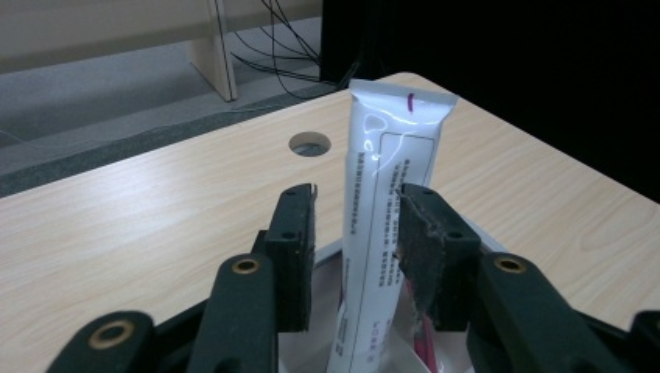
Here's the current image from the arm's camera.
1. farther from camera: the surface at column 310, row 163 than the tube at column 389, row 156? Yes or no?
yes
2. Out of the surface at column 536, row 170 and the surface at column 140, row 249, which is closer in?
surface at column 140, row 249
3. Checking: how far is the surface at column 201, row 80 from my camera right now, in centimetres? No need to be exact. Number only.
188
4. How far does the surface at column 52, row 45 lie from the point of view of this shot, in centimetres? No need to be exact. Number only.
118
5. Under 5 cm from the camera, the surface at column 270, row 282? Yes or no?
no
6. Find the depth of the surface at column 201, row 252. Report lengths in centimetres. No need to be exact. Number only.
29
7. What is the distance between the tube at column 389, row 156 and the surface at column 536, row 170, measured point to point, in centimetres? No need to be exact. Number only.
35
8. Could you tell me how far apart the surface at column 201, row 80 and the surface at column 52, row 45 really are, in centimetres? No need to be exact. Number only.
75
